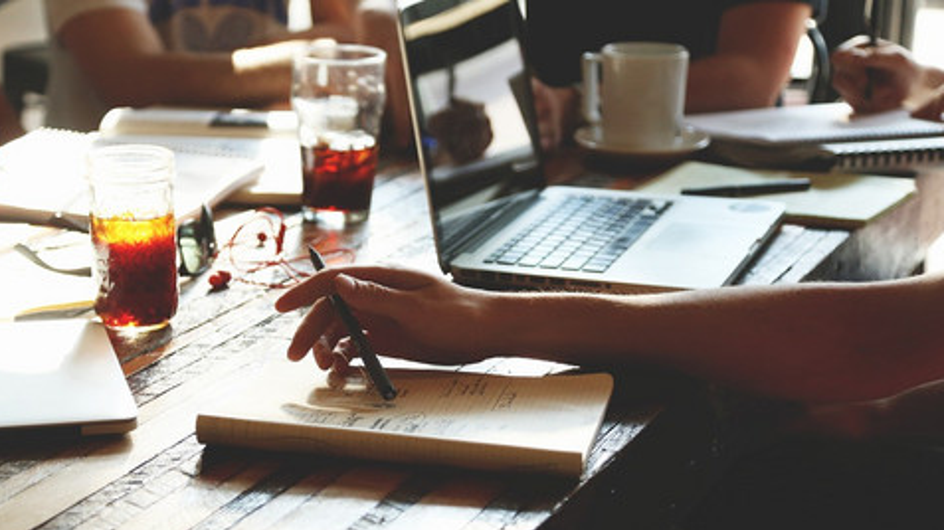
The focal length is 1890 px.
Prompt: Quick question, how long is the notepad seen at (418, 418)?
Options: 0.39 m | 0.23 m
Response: 0.23 m

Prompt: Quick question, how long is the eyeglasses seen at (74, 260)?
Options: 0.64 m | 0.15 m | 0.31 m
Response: 0.15 m

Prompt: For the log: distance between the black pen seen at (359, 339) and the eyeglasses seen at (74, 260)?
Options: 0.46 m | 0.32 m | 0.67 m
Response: 0.32 m

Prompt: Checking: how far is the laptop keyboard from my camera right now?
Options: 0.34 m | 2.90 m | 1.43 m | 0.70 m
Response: 1.43 m

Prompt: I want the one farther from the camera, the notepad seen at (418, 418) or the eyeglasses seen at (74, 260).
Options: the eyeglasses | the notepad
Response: the eyeglasses

